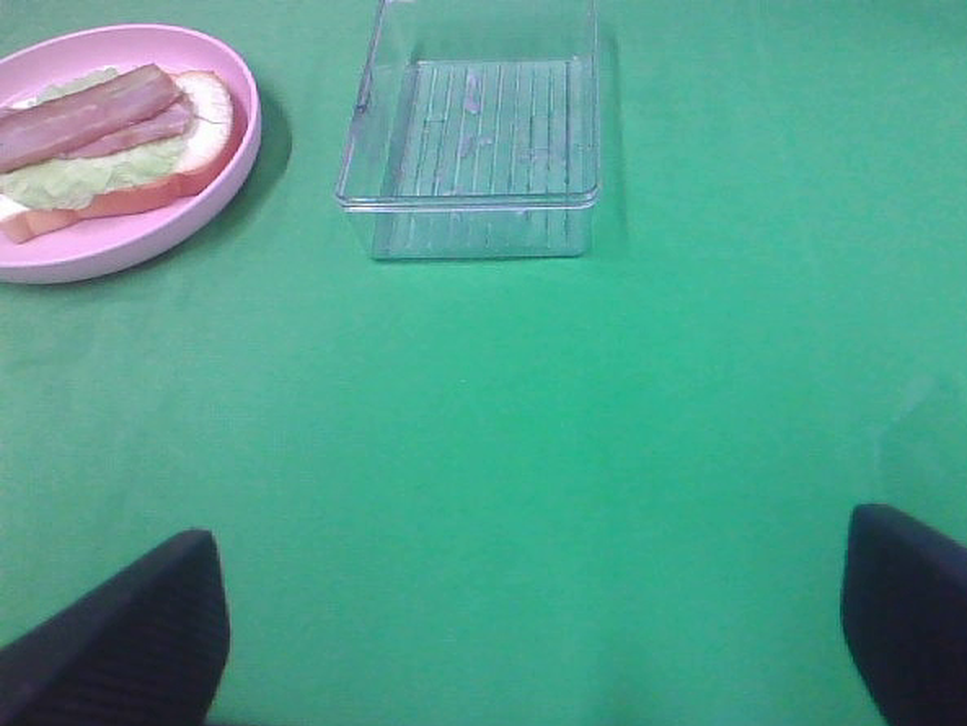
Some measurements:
Along the tool axis, the bread slice sits beyond the tool tip by 39 centimeters.
To reach the bread slice, the hand has to go left.
To reach the plate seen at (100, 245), the hand has to go left.
